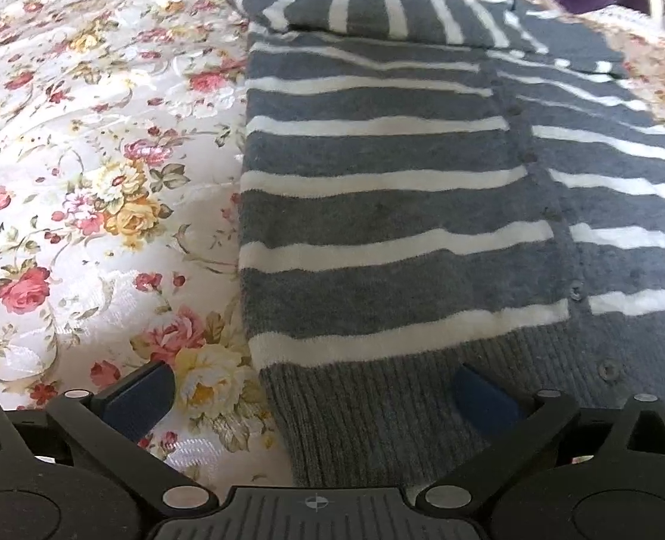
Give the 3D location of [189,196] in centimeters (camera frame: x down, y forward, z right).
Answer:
(-3.1, 17.5, -5.9)

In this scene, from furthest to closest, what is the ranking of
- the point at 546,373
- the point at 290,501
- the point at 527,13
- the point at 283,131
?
the point at 527,13 → the point at 283,131 → the point at 546,373 → the point at 290,501

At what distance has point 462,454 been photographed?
12.0 cm

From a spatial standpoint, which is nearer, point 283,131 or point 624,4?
point 283,131

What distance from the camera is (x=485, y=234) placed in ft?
0.562

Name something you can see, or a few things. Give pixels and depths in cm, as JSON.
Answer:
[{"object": "floral satin bedspread", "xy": [22, 178], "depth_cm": 15.9}]

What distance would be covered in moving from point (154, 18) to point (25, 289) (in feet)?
0.846

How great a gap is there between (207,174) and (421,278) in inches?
3.97

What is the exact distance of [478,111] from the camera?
0.730 feet

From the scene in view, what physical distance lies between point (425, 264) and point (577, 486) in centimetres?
10.9

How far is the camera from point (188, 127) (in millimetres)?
203

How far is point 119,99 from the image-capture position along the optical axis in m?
0.208

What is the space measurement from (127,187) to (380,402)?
0.436ft

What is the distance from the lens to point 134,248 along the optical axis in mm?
155

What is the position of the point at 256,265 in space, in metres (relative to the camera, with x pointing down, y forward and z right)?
(-0.002, 0.153, -0.026)

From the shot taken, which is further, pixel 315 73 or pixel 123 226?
pixel 315 73

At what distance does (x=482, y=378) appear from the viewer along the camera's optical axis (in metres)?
0.114

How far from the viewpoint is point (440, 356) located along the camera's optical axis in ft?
0.451
